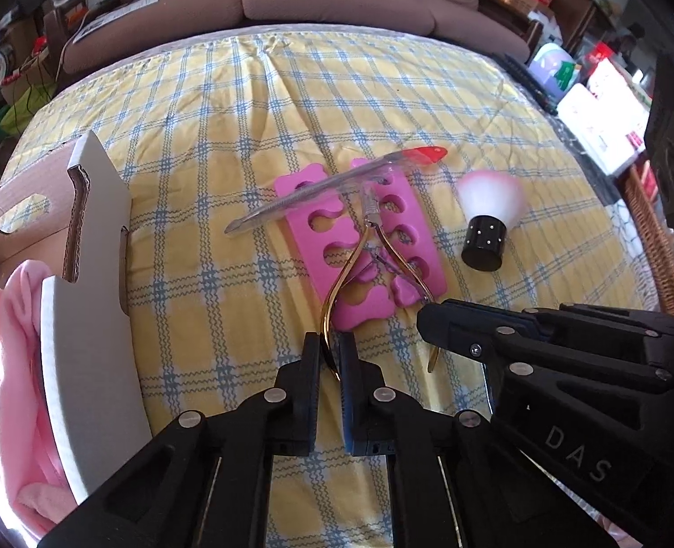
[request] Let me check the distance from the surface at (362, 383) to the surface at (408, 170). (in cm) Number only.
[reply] 14.6
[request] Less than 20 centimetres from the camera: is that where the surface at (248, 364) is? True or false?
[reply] true
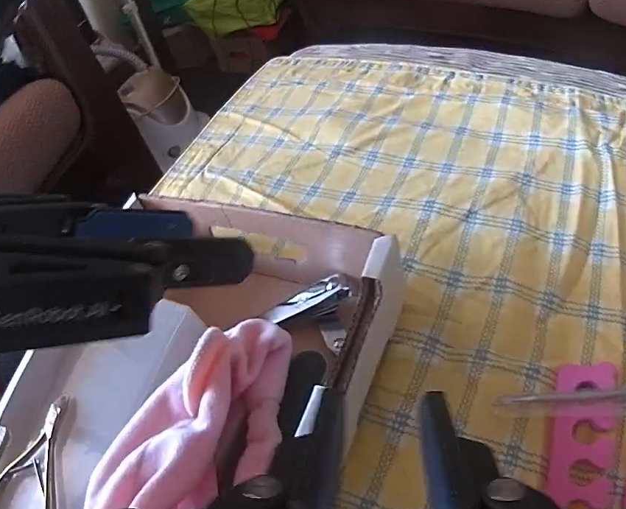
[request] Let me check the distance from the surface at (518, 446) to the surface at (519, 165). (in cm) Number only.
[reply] 19.8
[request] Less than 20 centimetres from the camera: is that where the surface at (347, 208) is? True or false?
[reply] false
